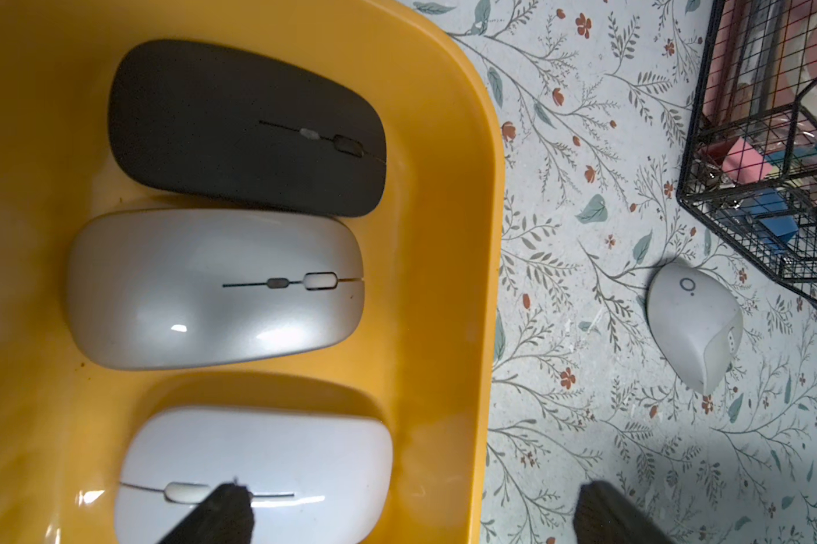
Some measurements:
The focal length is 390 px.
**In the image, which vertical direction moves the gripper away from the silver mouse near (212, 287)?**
Down.

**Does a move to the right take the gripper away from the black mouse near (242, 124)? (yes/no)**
Yes.

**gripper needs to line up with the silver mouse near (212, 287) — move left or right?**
Left.

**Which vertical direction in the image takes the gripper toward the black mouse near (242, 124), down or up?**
Up.

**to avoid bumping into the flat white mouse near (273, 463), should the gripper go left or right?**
Right.

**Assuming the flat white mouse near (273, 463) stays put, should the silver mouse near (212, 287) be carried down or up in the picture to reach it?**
Down.

